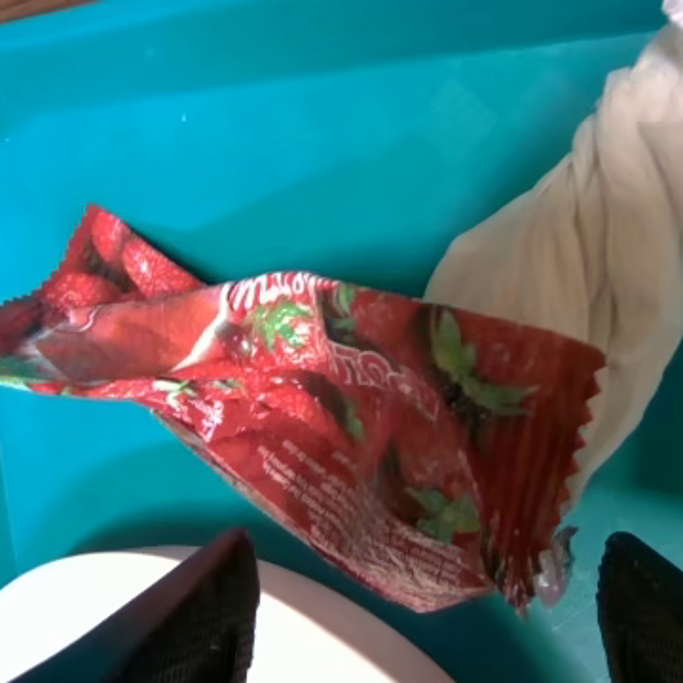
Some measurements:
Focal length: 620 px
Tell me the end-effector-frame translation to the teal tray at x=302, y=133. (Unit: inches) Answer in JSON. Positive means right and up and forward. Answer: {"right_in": -1.0, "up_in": 2.2, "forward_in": 2.4}
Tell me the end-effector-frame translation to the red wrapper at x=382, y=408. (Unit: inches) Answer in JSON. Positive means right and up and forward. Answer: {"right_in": -0.2, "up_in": 1.0, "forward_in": 0.2}
